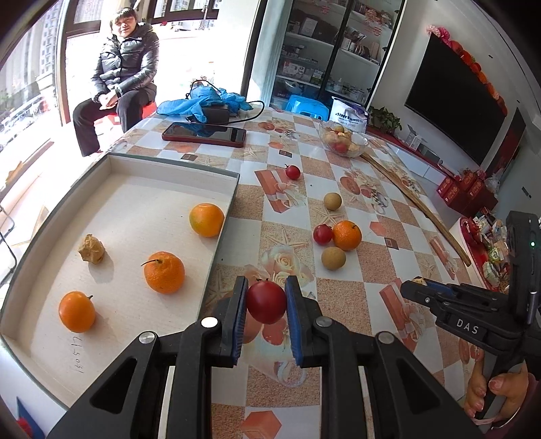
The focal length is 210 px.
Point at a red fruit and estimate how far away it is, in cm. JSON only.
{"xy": [265, 296], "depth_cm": 10.4}
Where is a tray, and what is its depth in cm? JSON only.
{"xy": [134, 203], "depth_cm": 22.0}
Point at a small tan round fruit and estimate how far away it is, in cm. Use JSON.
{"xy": [333, 258], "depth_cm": 20.9}
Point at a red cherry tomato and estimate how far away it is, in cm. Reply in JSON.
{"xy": [291, 171], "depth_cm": 31.0}
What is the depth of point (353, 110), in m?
1.41
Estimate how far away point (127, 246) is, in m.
0.18
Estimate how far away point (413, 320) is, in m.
0.20
